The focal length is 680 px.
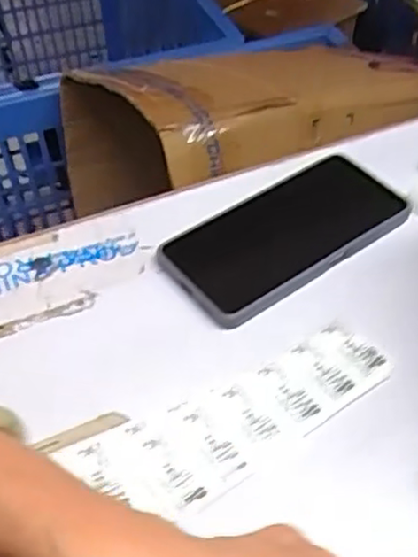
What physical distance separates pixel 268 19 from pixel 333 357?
106.6 cm

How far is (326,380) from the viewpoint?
1.225 ft

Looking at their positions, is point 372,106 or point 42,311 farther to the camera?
point 372,106

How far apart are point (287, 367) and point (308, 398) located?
2.2 cm

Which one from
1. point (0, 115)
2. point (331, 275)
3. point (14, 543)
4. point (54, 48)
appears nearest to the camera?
point (14, 543)

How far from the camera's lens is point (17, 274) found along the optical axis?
437mm

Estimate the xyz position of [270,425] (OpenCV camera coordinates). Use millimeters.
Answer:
(33, 78, 355)

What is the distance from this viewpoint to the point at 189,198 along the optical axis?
0.48 meters

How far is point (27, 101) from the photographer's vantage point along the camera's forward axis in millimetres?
1049

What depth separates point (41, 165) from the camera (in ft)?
3.70

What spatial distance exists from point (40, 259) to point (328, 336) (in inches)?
7.51

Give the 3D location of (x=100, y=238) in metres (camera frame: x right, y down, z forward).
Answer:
(-0.072, -0.026, 0.459)

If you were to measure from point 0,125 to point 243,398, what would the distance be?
32.62 inches

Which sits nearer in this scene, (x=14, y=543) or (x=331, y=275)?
(x=14, y=543)

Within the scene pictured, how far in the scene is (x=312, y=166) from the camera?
0.49m

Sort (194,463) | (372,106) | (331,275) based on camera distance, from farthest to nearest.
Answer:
(372,106)
(331,275)
(194,463)

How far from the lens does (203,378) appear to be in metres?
0.38

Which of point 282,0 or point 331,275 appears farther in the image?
point 282,0

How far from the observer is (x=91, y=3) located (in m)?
1.76

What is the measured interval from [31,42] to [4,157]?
0.78 m

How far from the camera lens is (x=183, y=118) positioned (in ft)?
2.39

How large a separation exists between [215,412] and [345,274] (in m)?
0.14

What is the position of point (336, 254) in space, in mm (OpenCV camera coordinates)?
(83, -15, 434)
